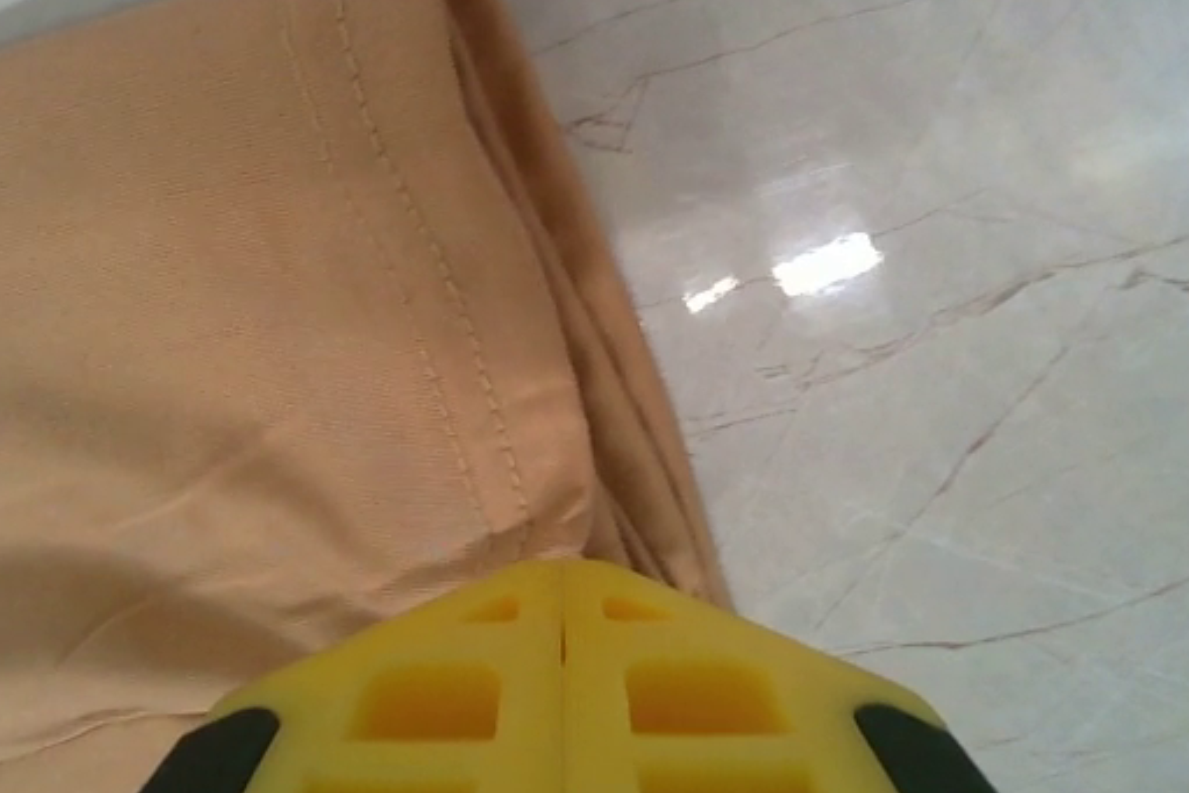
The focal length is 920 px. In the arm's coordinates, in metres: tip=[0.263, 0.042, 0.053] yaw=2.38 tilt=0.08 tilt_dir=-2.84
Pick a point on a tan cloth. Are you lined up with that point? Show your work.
Tan cloth: pixel (229, 343)
Where the gripper would land: (551, 455)
Gap right in the picture ~ -0.043 m
Gap up in the picture ~ 0.013 m
Picture right, in the arm's axes = (cos(yaw), sin(yaw)) = (cos(2.38), sin(2.38)) = (-0.724, 0.690)
Picture up, in the arm's axes = (-sin(yaw), cos(yaw)) = (-0.690, -0.724)
Move = gap right * picture right + gap up * picture up = -0.043 * (-0.724, 0.690) + 0.013 * (-0.690, -0.724) = (0.022, -0.039) m
Goal = tip + move = (0.263, 0.042) + (0.022, -0.039) = (0.285, 0.003) m
Length of the move = sqrt(0.022**2 + (-0.039)**2) = 0.045 m
Lined up (within 0.02 m)? 0.045 >= 0.02, so no
